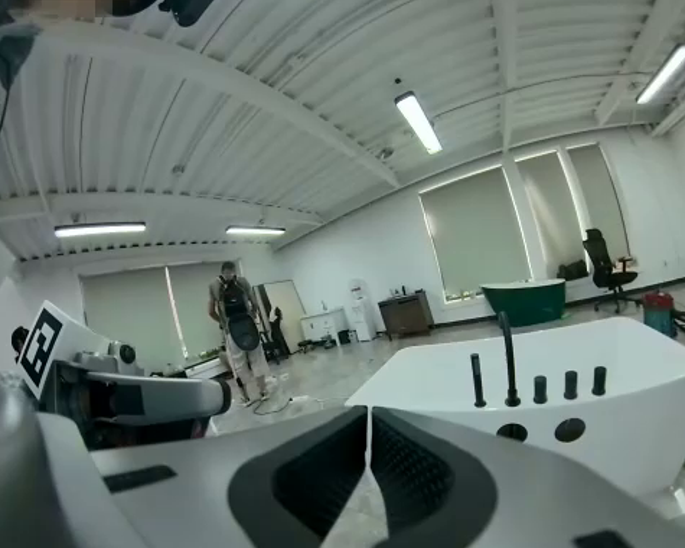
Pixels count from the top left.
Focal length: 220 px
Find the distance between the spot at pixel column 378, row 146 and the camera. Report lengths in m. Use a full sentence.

Relative to the camera, the spot at pixel column 378, row 146 sits at a depth of 3.14 meters.

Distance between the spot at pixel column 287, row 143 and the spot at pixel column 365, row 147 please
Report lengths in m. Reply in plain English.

Straight-line distance, the spot at pixel column 287, row 143 to the spot at pixel column 365, row 147: 1.18 meters.

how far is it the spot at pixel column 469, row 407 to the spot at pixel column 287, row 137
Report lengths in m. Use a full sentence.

The segment joining the spot at pixel column 469, row 407 and the spot at pixel column 287, row 137 has a length of 3.16 meters.

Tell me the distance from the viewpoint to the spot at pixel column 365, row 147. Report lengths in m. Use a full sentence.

The distance between the lens and the spot at pixel column 365, row 147 is 3.13 meters.

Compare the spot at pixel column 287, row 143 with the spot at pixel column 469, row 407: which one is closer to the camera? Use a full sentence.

Between the spot at pixel column 469, row 407 and the spot at pixel column 287, row 143, the nearer to the camera turns out to be the spot at pixel column 469, row 407.

